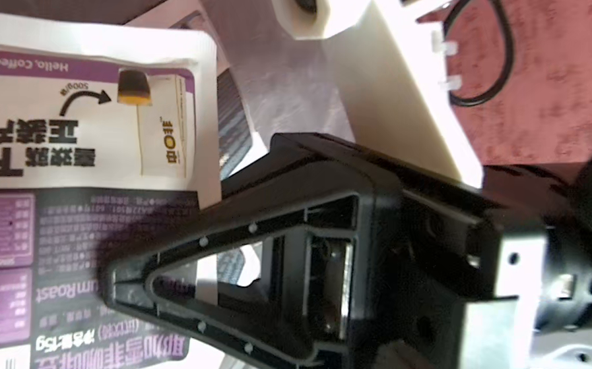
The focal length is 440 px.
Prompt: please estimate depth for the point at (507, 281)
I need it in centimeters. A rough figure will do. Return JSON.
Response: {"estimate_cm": 13}

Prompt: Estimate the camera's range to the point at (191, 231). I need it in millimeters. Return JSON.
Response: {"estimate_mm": 132}

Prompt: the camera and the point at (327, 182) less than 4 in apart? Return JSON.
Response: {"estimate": false}

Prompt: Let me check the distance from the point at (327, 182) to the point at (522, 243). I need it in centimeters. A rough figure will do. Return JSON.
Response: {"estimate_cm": 5}

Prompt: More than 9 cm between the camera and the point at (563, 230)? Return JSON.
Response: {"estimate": true}

